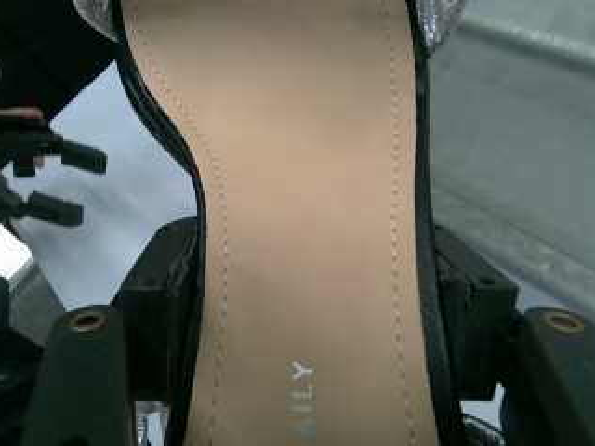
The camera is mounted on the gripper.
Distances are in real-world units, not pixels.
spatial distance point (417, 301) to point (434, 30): 2.3in
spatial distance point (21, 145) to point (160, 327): 13.7in
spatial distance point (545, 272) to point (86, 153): 14.6in
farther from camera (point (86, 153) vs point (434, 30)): point (86, 153)
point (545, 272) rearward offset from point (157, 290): 8.8in
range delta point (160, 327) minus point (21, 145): -10.2in
